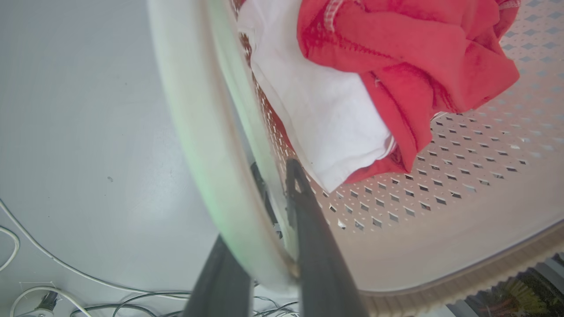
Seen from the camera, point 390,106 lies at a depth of 0.15 metres.
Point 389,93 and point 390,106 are 0.01 metres apart.
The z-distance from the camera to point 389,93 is 0.15 metres.
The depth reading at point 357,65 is 0.13 metres.
